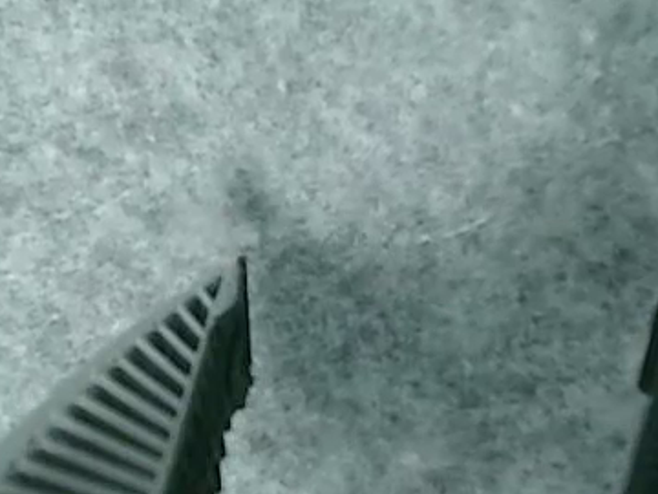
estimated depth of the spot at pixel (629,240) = 12.8 centimeters
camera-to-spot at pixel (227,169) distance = 12.5 centimeters
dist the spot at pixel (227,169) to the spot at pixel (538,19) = 5.1 centimeters
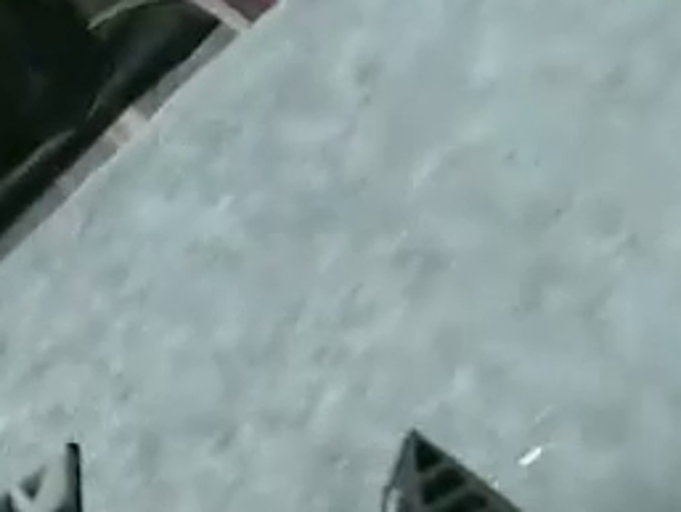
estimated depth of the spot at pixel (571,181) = 24.1 centimeters
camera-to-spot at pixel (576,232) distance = 23.8 centimeters
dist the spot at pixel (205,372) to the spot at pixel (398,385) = 3.9 centimeters
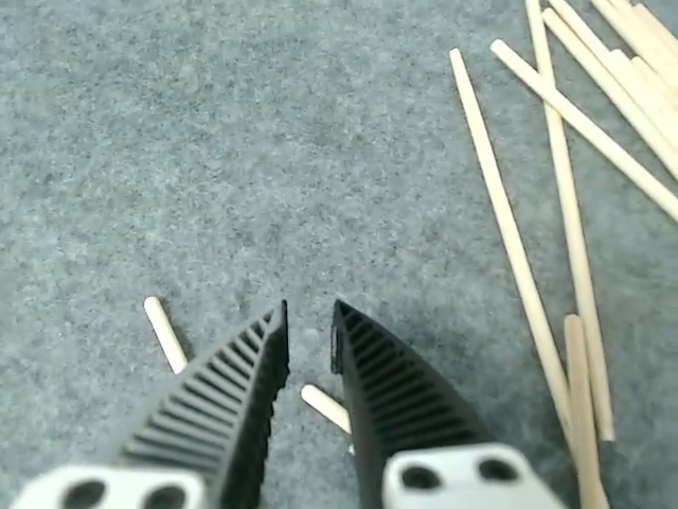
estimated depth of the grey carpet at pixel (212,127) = 20.5 centimeters
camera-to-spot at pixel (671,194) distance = 17.8 centimeters
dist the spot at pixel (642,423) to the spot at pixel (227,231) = 15.8 centimeters
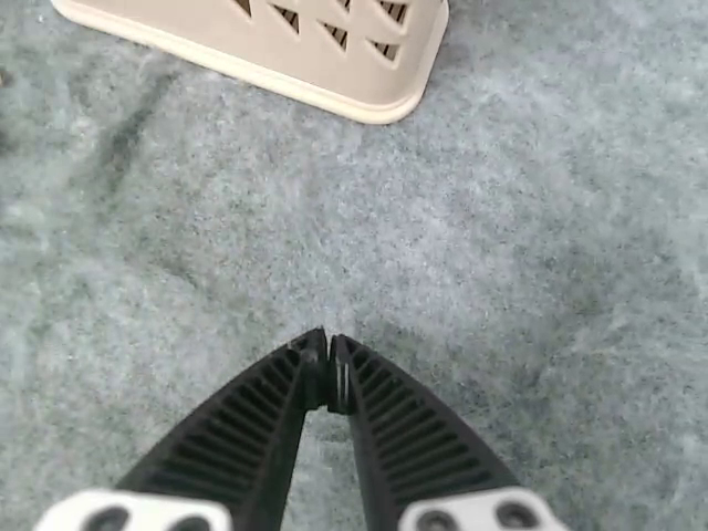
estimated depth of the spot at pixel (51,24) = 18.2 centimeters
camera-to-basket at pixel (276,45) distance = 16.4 centimeters
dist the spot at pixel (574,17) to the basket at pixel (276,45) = 12.6 centimeters
